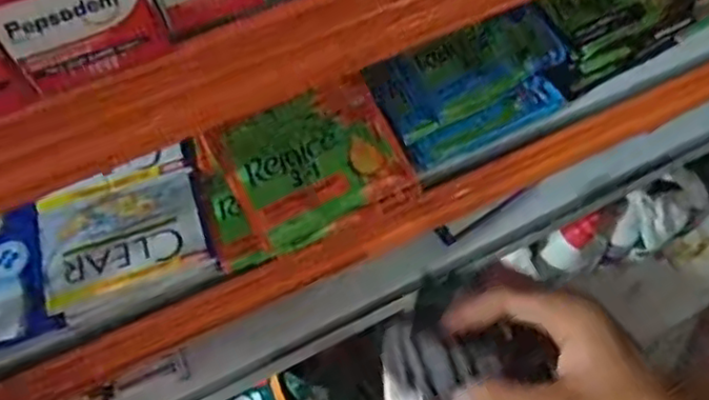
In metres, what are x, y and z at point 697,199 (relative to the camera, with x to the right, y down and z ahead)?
(0.365, -0.001, 0.708)

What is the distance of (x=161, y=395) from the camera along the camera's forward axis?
0.524m

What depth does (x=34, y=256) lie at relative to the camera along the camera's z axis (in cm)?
38.4

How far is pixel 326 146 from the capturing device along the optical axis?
0.377 meters

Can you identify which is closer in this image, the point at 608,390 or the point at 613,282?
the point at 608,390

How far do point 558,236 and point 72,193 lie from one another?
472 millimetres

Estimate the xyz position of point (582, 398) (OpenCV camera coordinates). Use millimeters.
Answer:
(117, 102, 347)

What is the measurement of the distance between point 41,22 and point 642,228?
0.663 meters

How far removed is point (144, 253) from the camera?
0.375 m

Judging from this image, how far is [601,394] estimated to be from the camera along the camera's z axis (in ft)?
1.128

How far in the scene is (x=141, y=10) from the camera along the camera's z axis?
19.7 cm

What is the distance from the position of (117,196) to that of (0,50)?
21.4 centimetres

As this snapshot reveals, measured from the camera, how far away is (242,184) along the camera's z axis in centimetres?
37.7

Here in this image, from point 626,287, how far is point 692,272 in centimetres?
8.2

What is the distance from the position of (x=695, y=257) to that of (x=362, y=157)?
658 millimetres

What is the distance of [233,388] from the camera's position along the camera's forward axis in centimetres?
57.8

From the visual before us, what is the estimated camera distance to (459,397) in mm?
369

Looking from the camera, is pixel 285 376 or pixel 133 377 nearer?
pixel 133 377

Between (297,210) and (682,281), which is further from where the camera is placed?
(682,281)

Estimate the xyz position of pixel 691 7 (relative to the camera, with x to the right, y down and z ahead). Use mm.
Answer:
(214, -122, 423)

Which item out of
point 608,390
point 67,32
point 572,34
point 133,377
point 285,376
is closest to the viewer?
point 67,32

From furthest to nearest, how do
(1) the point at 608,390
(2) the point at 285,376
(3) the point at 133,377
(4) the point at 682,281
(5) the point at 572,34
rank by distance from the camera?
(4) the point at 682,281
(2) the point at 285,376
(3) the point at 133,377
(5) the point at 572,34
(1) the point at 608,390

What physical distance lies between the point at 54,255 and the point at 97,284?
0.032 m
